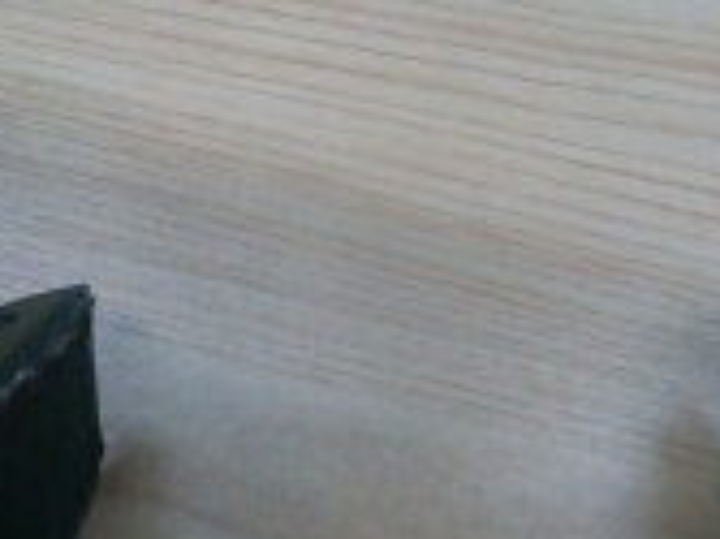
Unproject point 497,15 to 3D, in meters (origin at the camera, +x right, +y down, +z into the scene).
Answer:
(0.020, -0.038, 0.142)

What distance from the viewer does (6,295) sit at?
11.5 centimetres

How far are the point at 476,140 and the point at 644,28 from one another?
0.111ft

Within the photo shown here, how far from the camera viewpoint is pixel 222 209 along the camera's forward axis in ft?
0.402

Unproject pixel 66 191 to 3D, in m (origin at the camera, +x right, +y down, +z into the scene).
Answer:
(-0.039, -0.010, 0.123)

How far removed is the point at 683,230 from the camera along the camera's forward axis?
0.403ft

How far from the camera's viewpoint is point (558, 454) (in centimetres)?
10.6

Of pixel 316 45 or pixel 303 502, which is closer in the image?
pixel 303 502

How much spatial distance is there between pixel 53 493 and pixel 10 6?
0.089 meters

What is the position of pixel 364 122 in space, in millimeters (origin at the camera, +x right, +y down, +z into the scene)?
(1, -20, 131)

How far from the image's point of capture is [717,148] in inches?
5.12

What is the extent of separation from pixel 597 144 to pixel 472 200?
20 millimetres

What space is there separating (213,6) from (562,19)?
0.171ft

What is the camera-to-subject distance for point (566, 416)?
0.109m

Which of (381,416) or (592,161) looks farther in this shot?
(592,161)

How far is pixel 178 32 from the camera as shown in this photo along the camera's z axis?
0.139 metres

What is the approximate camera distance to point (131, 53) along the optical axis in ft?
0.446

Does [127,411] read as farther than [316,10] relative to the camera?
No

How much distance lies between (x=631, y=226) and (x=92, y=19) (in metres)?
0.083

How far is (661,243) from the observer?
0.122 m

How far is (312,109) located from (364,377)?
0.041 meters
